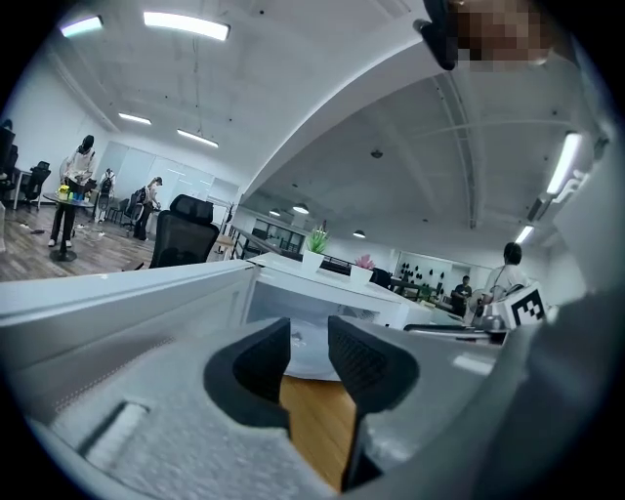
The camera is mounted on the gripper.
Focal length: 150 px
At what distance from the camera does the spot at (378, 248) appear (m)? 5.521 m
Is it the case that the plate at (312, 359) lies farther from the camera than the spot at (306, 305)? no
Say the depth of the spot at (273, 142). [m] 3.035 m
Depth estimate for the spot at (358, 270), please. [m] 0.383 m
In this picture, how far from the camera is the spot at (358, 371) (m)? 0.064 m
